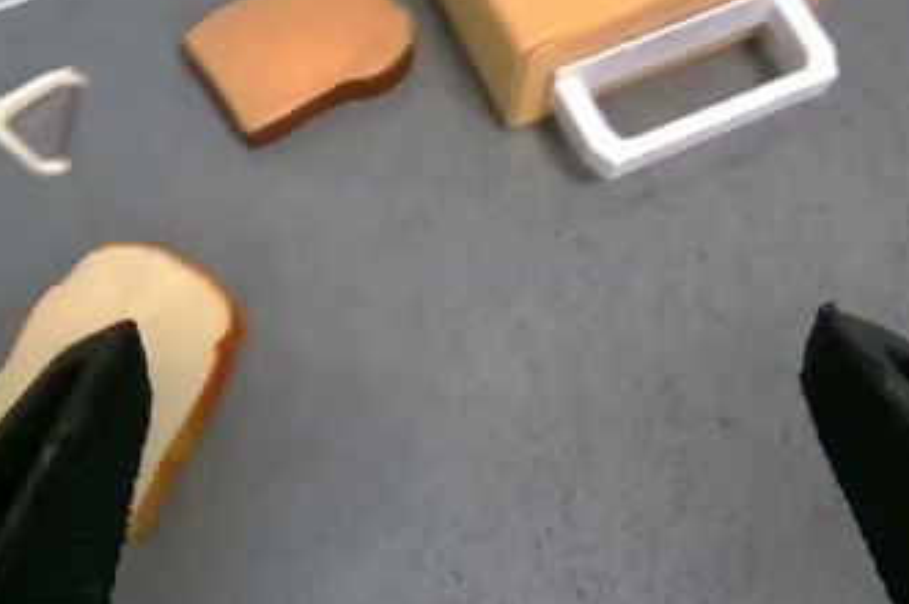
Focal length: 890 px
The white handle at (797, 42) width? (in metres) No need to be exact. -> 0.06 m
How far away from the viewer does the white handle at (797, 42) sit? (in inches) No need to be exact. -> 19 in
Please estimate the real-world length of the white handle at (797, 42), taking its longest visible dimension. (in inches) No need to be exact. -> 6 in
